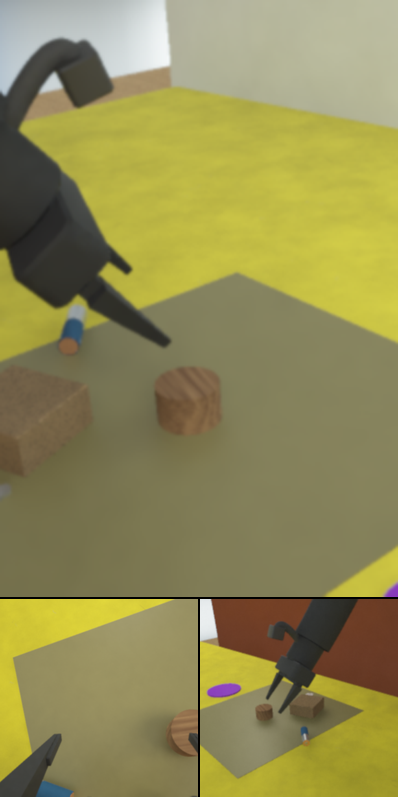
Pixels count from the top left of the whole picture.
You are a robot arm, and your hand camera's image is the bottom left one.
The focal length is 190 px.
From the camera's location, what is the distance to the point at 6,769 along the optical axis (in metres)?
0.184

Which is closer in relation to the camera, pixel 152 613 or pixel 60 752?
pixel 60 752

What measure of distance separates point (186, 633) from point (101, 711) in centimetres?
13.1

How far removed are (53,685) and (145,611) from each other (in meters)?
0.141

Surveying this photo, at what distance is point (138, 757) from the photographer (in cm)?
16.7

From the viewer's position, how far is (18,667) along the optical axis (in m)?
0.221

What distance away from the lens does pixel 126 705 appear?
0.609 ft

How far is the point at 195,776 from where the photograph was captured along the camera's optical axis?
155 millimetres

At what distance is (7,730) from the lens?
0.647 feet

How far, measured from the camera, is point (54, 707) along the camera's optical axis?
0.646ft

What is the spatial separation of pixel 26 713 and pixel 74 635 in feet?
0.348

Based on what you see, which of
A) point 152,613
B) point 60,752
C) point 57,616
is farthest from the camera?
point 57,616

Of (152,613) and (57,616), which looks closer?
(152,613)

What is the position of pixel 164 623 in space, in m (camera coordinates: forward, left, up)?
(0.212, -0.077, 0.087)

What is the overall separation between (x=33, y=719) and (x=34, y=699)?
0.022m

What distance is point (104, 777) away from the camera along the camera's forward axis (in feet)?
0.545

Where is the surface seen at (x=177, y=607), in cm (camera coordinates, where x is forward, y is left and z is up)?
(21.7, -9.4, 10.9)
